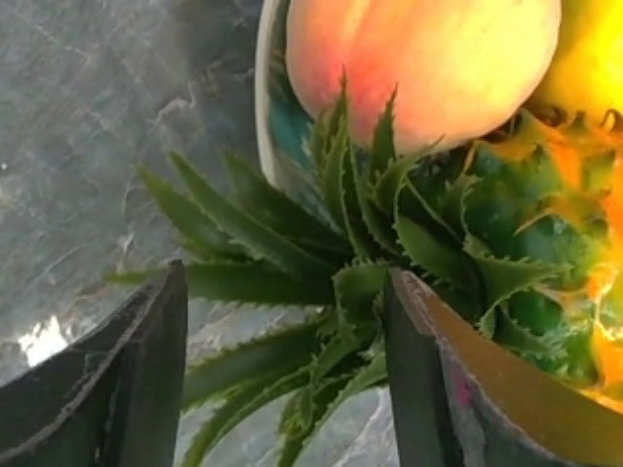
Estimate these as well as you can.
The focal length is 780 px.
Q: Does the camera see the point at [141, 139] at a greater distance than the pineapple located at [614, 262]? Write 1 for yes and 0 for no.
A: 1
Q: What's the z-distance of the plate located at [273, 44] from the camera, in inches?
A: 8.7 inches
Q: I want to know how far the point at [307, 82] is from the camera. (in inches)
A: 7.8 inches
